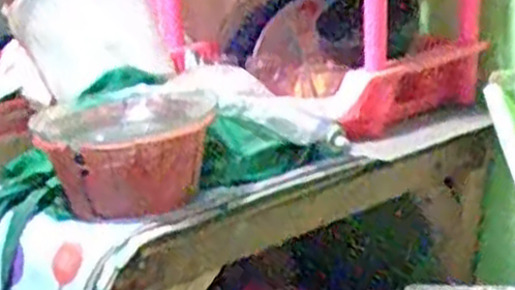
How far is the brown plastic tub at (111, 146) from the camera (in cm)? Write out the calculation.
Edges: (31, 141), (215, 109)
Physical span ~ 21.5 cm
Span in the image = sqrt((215 - 31)**2 + (141 - 109)**2) = 187 px
Focal length ~ 790 px
Distance from the camera = focal length * physical span / span in the image = 790 * 21.5 / 187 = 90.8 cm
